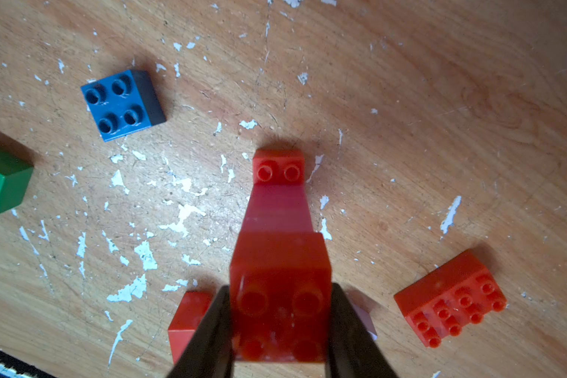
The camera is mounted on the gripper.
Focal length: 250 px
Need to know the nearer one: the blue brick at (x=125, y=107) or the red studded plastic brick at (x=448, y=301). I'd say the blue brick.
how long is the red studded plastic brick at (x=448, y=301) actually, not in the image I'd put the red studded plastic brick at (x=448, y=301) at 6.2 centimetres.
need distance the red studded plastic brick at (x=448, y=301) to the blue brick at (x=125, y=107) They're about 24.1 centimetres apart.
